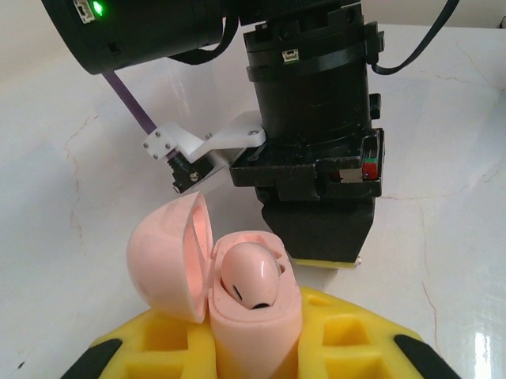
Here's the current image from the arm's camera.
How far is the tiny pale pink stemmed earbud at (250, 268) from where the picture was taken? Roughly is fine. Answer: It's roughly 7 cm from the lens.
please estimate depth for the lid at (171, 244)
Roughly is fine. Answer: Its depth is about 6 cm.
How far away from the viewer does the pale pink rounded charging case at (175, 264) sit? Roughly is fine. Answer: I'd estimate 6 cm.
